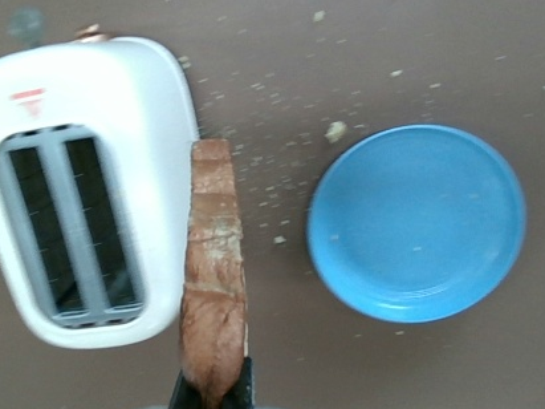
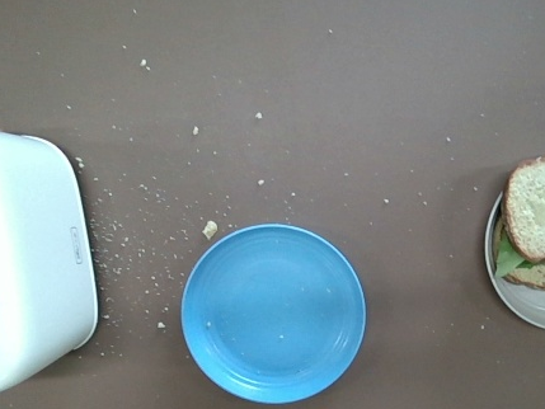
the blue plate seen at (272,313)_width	0.20 m
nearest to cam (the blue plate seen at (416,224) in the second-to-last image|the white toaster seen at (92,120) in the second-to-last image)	the white toaster
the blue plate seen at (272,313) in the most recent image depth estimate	0.55 m
